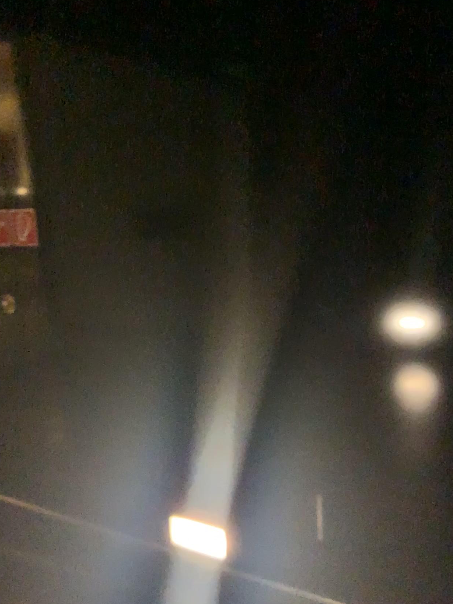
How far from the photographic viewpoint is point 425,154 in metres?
1.64

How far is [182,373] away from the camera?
7.27 feet

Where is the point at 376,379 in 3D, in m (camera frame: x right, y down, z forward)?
(0.46, 0.24, 1.81)

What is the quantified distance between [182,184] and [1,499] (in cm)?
185

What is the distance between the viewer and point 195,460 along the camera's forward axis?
2.27 metres

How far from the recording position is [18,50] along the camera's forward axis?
233 cm

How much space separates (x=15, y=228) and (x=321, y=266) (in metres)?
1.41

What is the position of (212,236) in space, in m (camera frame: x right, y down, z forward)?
(-0.05, -0.23, 2.03)

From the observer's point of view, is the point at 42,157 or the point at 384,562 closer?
the point at 384,562

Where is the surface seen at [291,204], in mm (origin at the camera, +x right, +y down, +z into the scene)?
(205, -311, 1865)

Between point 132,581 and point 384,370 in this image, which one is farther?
point 132,581

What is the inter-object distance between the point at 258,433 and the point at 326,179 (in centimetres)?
91

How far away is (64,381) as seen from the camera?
2.54m

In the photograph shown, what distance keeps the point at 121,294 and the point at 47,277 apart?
0.42m

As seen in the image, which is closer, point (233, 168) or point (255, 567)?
point (233, 168)

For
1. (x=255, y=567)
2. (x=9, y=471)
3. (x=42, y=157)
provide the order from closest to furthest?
1. (x=255, y=567)
2. (x=42, y=157)
3. (x=9, y=471)

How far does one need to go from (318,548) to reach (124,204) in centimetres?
142

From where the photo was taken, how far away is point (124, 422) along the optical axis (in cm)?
240

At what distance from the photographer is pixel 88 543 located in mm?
2702

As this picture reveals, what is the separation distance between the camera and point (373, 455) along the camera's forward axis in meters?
1.87

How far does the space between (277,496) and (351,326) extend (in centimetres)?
70

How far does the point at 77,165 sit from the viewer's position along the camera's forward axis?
2277mm

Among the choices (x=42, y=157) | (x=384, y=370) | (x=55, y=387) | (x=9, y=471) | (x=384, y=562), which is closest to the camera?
(x=384, y=370)
